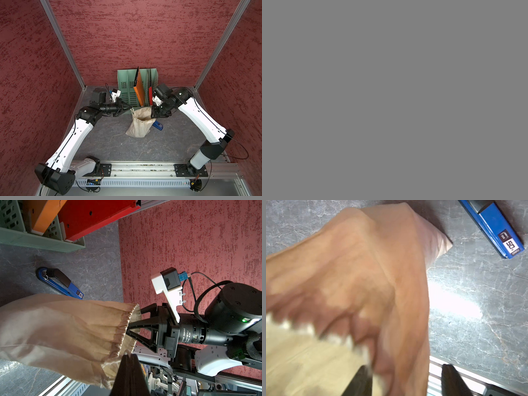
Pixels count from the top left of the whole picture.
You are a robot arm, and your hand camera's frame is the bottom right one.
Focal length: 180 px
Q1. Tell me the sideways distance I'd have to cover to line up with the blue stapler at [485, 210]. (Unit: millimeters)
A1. right by 108

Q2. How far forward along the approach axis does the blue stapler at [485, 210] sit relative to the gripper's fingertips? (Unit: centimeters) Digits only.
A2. 19.7

